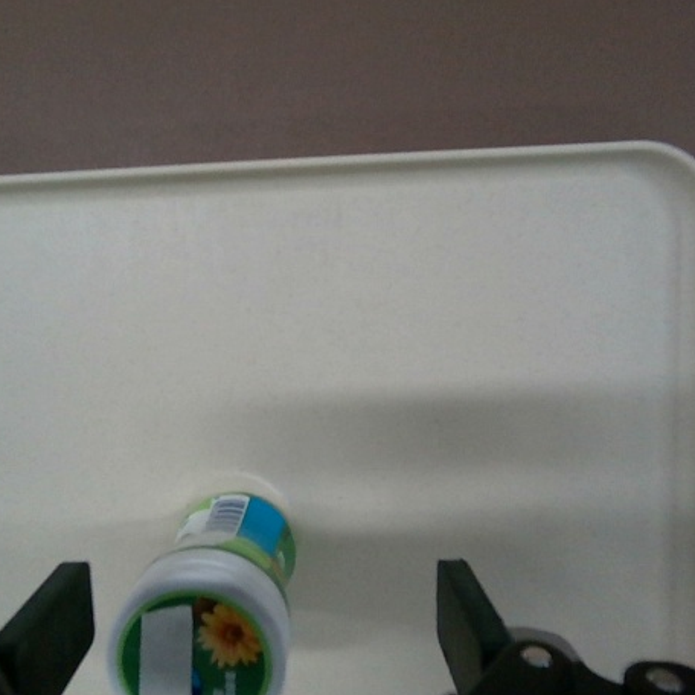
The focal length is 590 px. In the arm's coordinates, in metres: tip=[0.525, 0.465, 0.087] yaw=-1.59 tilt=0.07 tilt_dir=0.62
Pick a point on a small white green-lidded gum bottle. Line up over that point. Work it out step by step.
Small white green-lidded gum bottle: at (211, 631)
Where the gripper would land: (292, 470)
Offset right in the picture ≈ -0.018 m
Offset up in the picture ≈ -0.027 m
Picture right, in the arm's axes = (cos(yaw), sin(yaw)) = (cos(-1.59), sin(-1.59)) = (-0.019, -1.000)
Picture up, in the arm's axes = (-sin(yaw), cos(yaw)) = (1.000, -0.019)
Move = offset right × picture right + offset up × picture up = -0.018 × (-0.019, -1.000) + (-0.027) × (1.000, -0.019) = (-0.027, 0.019) m
Target = tip + move = (0.525, 0.465) + (-0.027, 0.019) = (0.498, 0.484) m
Length of the move = √((-0.027)² + 0.019²) = 0.033 m
Lined up before the move (within 0.02 m)? 0.033 ≥ 0.02, so no
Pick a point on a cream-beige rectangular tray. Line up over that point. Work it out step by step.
Cream-beige rectangular tray: at (450, 302)
Where the gripper would land: (292, 470)
Offset right in the picture ≈ 0.068 m
Offset up in the picture ≈ 0.070 m
Picture right, in the arm's axes = (cos(yaw), sin(yaw)) = (cos(-1.59), sin(-1.59)) = (-0.019, -1.000)
Picture up, in the arm's axes = (-sin(yaw), cos(yaw)) = (1.000, -0.019)
Move = offset right × picture right + offset up × picture up = 0.068 × (-0.019, -1.000) + 0.070 × (1.000, -0.019) = (0.069, -0.069) m
Target = tip + move = (0.525, 0.465) + (0.069, -0.069) = (0.594, 0.396) m
Length of the move = √(0.069² + (-0.069)²) = 0.098 m
Lined up before the move (within 0.02 m)? 0.098 ≥ 0.02, so no
